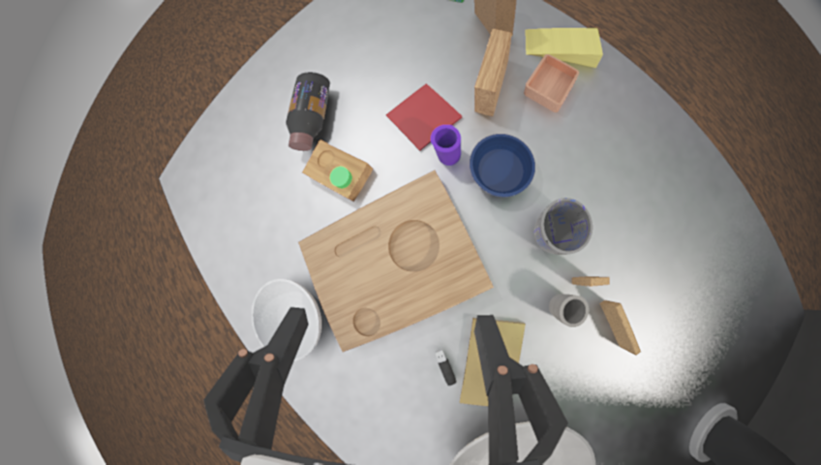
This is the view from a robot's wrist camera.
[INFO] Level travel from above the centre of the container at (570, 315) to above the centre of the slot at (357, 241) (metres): 0.226
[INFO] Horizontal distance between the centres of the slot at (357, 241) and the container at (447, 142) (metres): 0.139
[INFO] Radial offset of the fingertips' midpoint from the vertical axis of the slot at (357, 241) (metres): 0.093
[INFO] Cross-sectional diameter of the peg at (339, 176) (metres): 0.023
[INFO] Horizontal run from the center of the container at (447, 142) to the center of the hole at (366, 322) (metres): 0.203
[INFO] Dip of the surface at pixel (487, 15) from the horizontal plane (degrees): 90
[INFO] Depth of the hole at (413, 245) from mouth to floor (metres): 0.010
